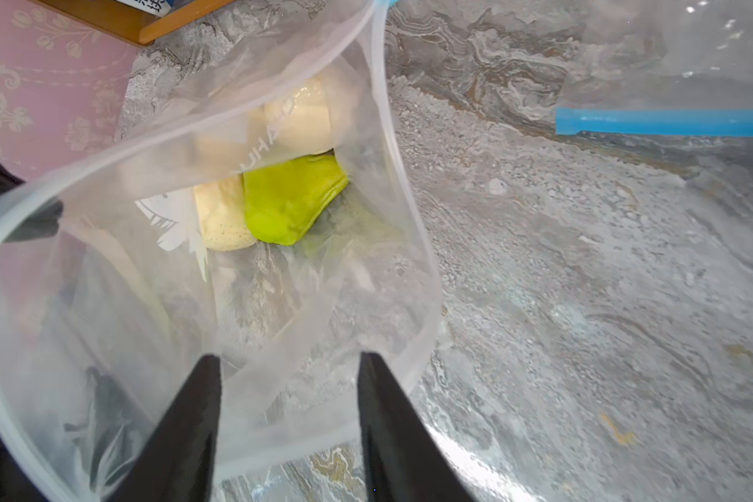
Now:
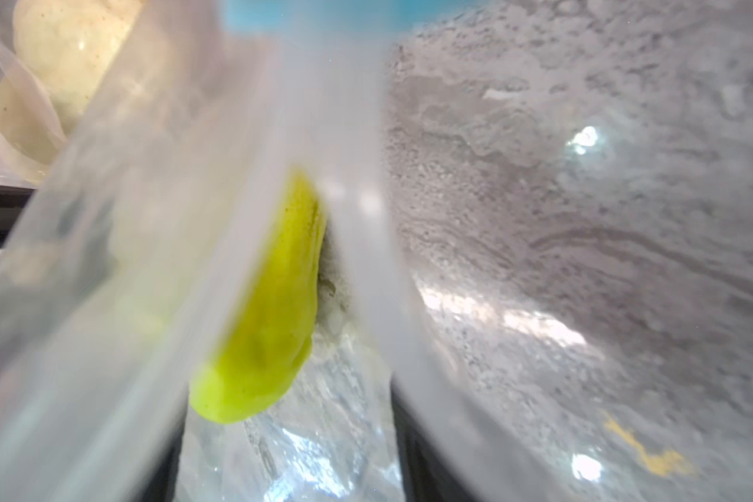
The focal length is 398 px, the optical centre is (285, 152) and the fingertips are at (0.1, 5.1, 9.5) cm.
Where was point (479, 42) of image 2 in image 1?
[583, 212]
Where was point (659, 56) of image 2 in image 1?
[665, 251]
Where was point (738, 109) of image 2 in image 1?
[691, 283]
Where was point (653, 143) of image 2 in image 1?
[654, 286]
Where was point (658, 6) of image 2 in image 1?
[669, 231]
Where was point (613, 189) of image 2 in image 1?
[632, 301]
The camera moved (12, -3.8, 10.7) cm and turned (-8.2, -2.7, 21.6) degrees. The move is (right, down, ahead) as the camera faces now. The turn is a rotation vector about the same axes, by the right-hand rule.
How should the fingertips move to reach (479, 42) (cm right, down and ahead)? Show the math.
Match in image 1: (583, 212)
Lens distortion: small
Without the rotation = (583, 212) rotated by (8.2, 2.7, -21.6) degrees = (606, 35)
Parallax in x = 606 - 479 = 127 px
Pixels from centre = 606 - 285 = 321 px
Depth = (focal length * move right - pixels from centre * move ahead) / parallax = (398 * 12 - 321 * 10.7) / 127 = (4776 - 3434.7) / 127 = 1341.3 / 127 = 10.6 cm
Right of the camera ~ 5.2 cm
Down from the camera ~ -2.7 cm
Offset = (right, down, depth) - fingertips = (5.2, -2.7, 10.6) - (0.1, 5.1, 9.5) = (5.1, -7.8, 1.1) cm
Is that point where the fingertips would close? no
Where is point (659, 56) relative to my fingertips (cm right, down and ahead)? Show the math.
Match in image 1: (665, 251)
Lens distortion: small, but non-square pixels can throw off triangulation
Depth ~ 8.4 cm
Right of the camera = (x - centre x) * depth / focal length = (659 - 285) * 8.4 / 398 = 7.9 cm
Down from the camera = (y - centre y) * depth / focal length = (56 - 152) * 8.4 / 398 = -2.0 cm
Offset = (right, down, depth) - fingertips = (7.9, -2.0, 8.4) - (0.1, 5.1, 9.5) = (7.8, -7.1, -1.1) cm
Is that point where the fingertips would close? no
